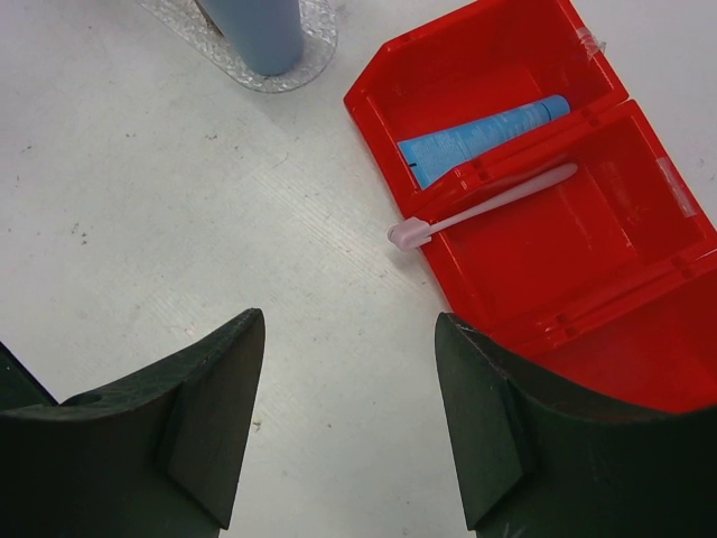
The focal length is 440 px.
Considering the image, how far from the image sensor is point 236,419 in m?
0.118

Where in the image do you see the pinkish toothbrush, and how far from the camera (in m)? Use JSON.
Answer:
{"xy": [487, 204], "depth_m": 0.347}

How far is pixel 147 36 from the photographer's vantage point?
431 millimetres

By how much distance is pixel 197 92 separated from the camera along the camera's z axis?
41.9 centimetres

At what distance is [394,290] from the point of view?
38.0 cm

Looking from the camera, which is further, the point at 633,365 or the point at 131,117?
the point at 131,117

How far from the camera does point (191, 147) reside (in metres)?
0.411

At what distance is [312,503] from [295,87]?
1.202 feet

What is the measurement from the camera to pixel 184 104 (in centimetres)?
41.8

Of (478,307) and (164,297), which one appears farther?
(164,297)

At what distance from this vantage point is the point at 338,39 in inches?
16.48

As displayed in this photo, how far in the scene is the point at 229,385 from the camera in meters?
0.110

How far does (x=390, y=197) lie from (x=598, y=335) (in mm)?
210

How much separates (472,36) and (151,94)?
0.981 ft

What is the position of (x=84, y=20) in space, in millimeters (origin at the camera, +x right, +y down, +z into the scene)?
(-273, -248, 438)

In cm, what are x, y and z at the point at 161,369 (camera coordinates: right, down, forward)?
(-4.1, 2.1, 9.2)

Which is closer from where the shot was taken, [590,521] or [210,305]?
[590,521]

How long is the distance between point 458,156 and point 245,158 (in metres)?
0.192

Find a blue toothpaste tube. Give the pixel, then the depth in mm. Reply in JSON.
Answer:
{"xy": [482, 132], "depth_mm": 352}
